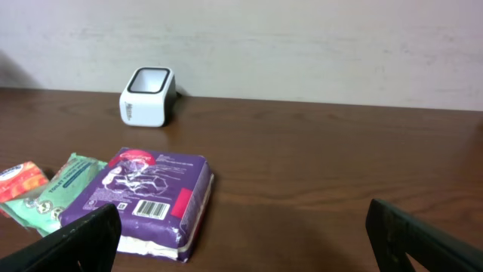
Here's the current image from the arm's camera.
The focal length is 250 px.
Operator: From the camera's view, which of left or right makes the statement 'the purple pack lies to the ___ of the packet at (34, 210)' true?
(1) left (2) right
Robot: (2) right
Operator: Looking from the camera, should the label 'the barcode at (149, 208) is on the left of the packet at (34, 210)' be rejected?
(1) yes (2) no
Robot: (1) yes
